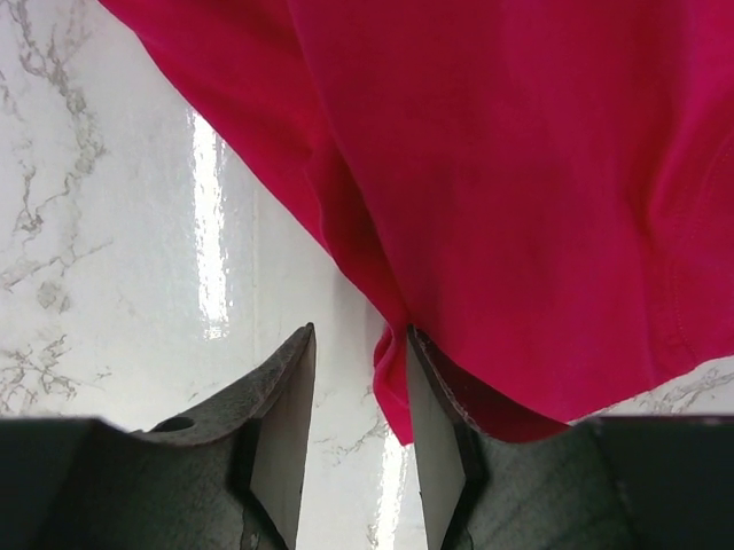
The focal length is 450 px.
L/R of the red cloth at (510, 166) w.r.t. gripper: right
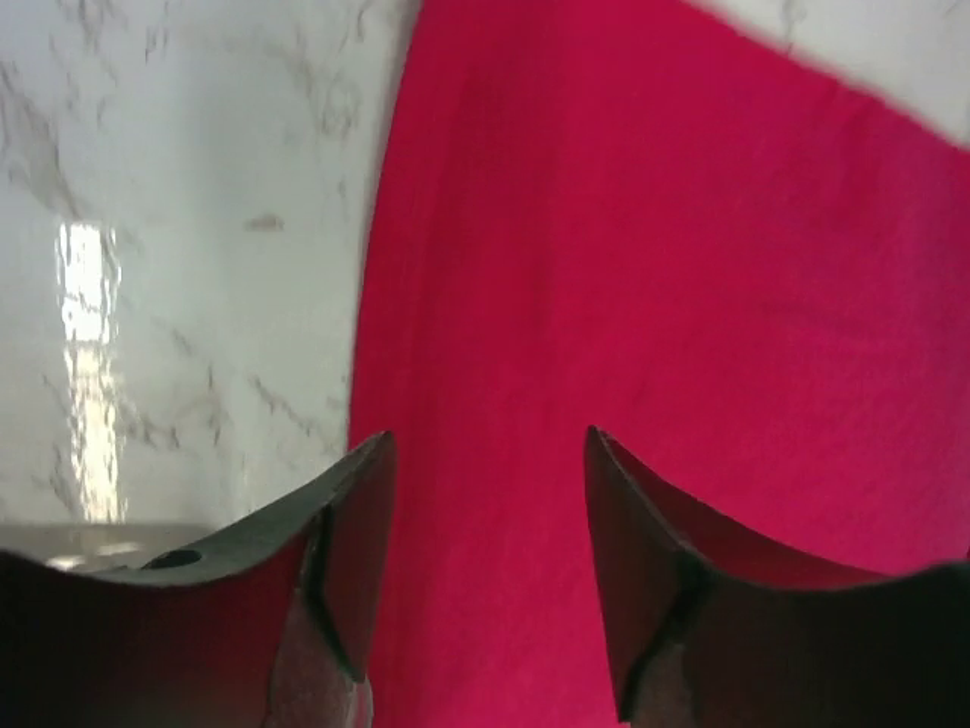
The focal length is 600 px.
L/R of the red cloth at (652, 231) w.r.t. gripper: right
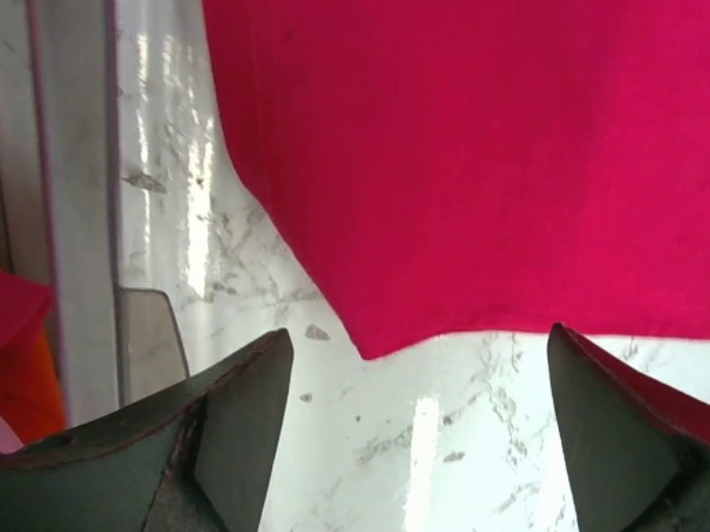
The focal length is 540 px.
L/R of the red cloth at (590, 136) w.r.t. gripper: right
